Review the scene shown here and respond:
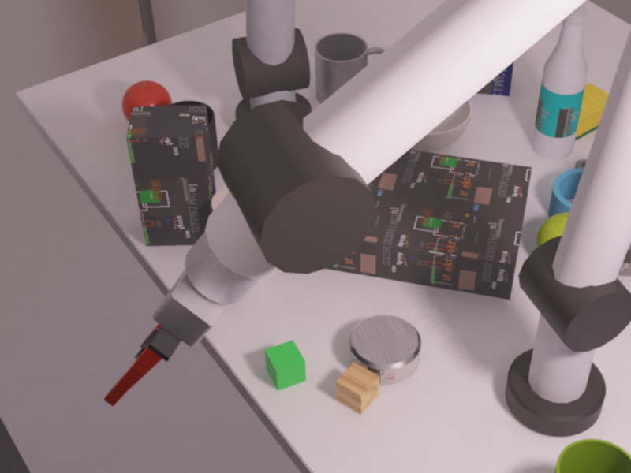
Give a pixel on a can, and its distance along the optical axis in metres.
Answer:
[386,348], 1.200 metres

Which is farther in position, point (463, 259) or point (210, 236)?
point (463, 259)

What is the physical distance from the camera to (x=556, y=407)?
1133 mm

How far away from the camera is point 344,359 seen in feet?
4.050

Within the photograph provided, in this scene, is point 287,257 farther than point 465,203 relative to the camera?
No

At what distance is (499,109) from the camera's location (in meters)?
1.593

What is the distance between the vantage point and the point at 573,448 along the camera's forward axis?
1.024 metres

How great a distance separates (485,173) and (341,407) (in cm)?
40.0

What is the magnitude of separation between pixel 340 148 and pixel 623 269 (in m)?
0.737

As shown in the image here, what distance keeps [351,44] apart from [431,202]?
37.8 cm

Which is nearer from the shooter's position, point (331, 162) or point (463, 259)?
point (331, 162)

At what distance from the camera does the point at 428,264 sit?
1293 millimetres

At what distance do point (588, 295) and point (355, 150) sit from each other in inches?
16.42

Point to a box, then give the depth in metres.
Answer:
(172, 172), 1.297 metres

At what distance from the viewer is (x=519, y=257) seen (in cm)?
135.5

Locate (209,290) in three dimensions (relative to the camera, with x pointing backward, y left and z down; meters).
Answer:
(-0.757, 0.078, 0.040)

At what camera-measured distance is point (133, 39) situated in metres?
3.459

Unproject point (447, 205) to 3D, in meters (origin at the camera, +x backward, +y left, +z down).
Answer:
(-1.339, -0.171, -0.040)

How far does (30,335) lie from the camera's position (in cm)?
249.8
